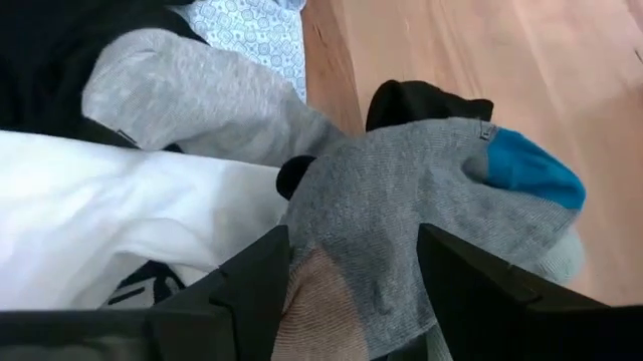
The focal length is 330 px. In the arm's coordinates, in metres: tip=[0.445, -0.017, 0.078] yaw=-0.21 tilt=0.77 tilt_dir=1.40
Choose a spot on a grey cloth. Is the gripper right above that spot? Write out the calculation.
Grey cloth: pixel (177, 91)
Where the gripper would land: (357, 244)
Offset right in the image: about -0.073 m
Offset up in the image: about 0.061 m
Image right, in the arm's axes = (cos(yaw), sin(yaw)) = (cos(-0.21), sin(-0.21)) = (0.978, -0.208)
Image up, in the arm's axes = (-sin(yaw), cos(yaw)) = (0.208, 0.978)
Move = offset right * image right + offset up * image up = -0.073 * (0.978, -0.208) + 0.061 * (0.208, 0.978) = (-0.059, 0.075) m
New position = tip + move = (0.445, -0.017) + (-0.059, 0.075) = (0.386, 0.058) m
Distance to move = sqrt((-0.059)^2 + 0.075^2) = 0.095 m
Lined up (within 0.02 m)? 0.095 >= 0.02, so no
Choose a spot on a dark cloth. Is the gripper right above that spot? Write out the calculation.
Dark cloth: pixel (407, 101)
Where the gripper would land: (357, 244)
Offset right in the image: about 0.030 m
Offset up in the image: about 0.079 m
Image right, in the arm's axes = (cos(yaw), sin(yaw)) = (cos(-0.21), sin(-0.21)) = (0.978, -0.208)
Image up, in the arm's axes = (-sin(yaw), cos(yaw)) = (0.208, 0.978)
Move = offset right * image right + offset up * image up = 0.030 * (0.978, -0.208) + 0.079 * (0.208, 0.978) = (0.046, 0.071) m
New position = tip + move = (0.445, -0.017) + (0.046, 0.071) = (0.491, 0.054) m
Distance to move = sqrt(0.046^2 + 0.071^2) = 0.085 m
Lined up (within 0.02 m)? 0.085 >= 0.02, so no
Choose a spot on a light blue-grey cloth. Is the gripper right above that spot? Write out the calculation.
Light blue-grey cloth: pixel (246, 26)
Where the gripper would land: (357, 244)
Offset right in the image: about -0.063 m
Offset up in the image: about 0.142 m
Image right, in the arm's axes = (cos(yaw), sin(yaw)) = (cos(-0.21), sin(-0.21)) = (0.978, -0.208)
Image up, in the arm's axes = (-sin(yaw), cos(yaw)) = (0.208, 0.978)
Move = offset right * image right + offset up * image up = -0.063 * (0.978, -0.208) + 0.142 * (0.208, 0.978) = (-0.032, 0.152) m
New position = tip + move = (0.445, -0.017) + (-0.032, 0.152) = (0.413, 0.135) m
Distance to move = sqrt((-0.032)^2 + 0.152^2) = 0.155 m
Lined up (within 0.02 m)? 0.155 >= 0.02, so no
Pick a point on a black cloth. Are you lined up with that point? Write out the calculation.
Black cloth: pixel (56, 31)
Where the gripper would land: (357, 244)
Offset right in the image: about -0.119 m
Offset up in the image: about 0.080 m
Image right, in the arm's axes = (cos(yaw), sin(yaw)) = (cos(-0.21), sin(-0.21)) = (0.978, -0.208)
Image up, in the arm's axes = (-sin(yaw), cos(yaw)) = (0.208, 0.978)
Move = offset right * image right + offset up * image up = -0.119 * (0.978, -0.208) + 0.080 * (0.208, 0.978) = (-0.100, 0.103) m
New position = tip + move = (0.445, -0.017) + (-0.100, 0.103) = (0.345, 0.086) m
Distance to move = sqrt((-0.100)^2 + 0.103^2) = 0.144 m
Lined up (within 0.02 m)? 0.144 >= 0.02, so no
